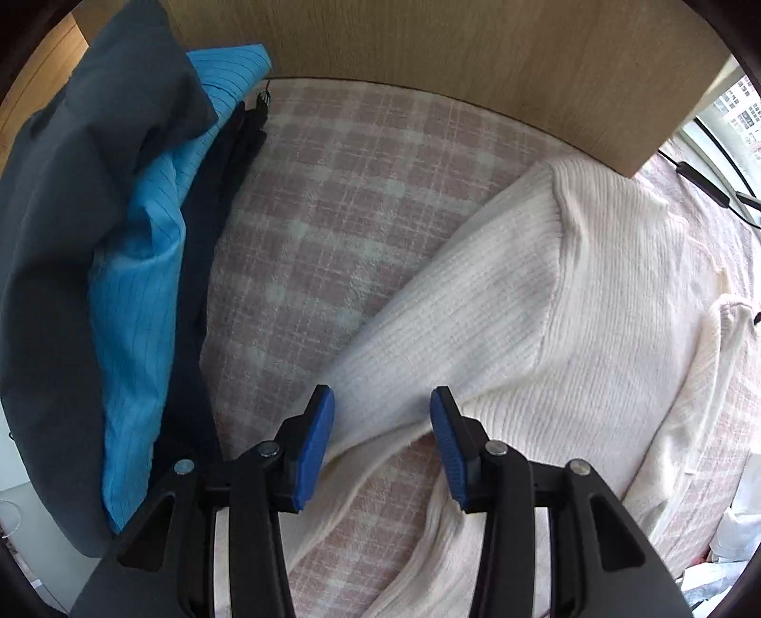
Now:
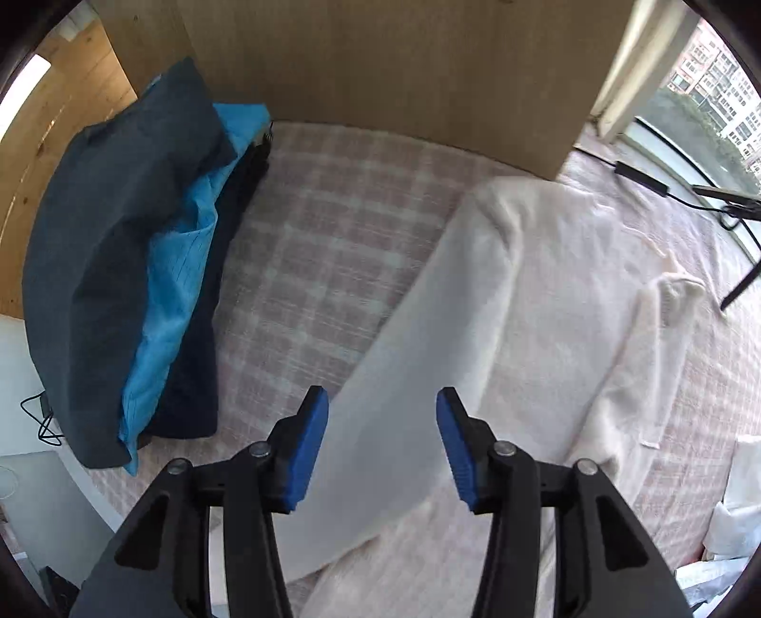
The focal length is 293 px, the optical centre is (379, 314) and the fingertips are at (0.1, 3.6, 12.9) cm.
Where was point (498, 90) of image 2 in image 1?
[583, 66]
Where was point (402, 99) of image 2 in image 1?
[454, 57]
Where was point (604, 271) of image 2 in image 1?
[676, 292]
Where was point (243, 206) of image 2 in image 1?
[232, 190]
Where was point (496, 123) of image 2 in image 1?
[575, 103]
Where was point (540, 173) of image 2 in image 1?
[618, 168]
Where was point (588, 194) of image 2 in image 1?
[660, 200]
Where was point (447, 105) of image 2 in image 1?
[517, 71]
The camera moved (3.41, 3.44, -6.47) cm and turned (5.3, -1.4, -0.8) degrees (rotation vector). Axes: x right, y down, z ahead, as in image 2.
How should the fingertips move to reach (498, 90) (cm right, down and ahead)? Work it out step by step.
Same point in image 1: (583, 66)
Lens distortion: too large to triangulate
Estimated depth ≈ 17.3 cm
Right of the camera ≈ 9.8 cm
Down from the camera ≈ -18.4 cm
Offset = (right, down, depth) − fingertips = (9.8, -18.4, 17.3) − (0.1, 3.6, 12.9) = (9.7, -22.0, 4.4) cm
Between the fingers? no
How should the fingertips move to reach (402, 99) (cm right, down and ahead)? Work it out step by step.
Same point in image 1: (454, 57)
Lens distortion: too large to triangulate
Estimated depth ≈ 21.5 cm
Right of the camera ≈ 2.1 cm
Down from the camera ≈ -19.8 cm
Offset = (right, down, depth) − fingertips = (2.1, -19.8, 21.5) − (0.1, 3.6, 12.9) = (2.0, -23.4, 8.6) cm
Between the fingers? no
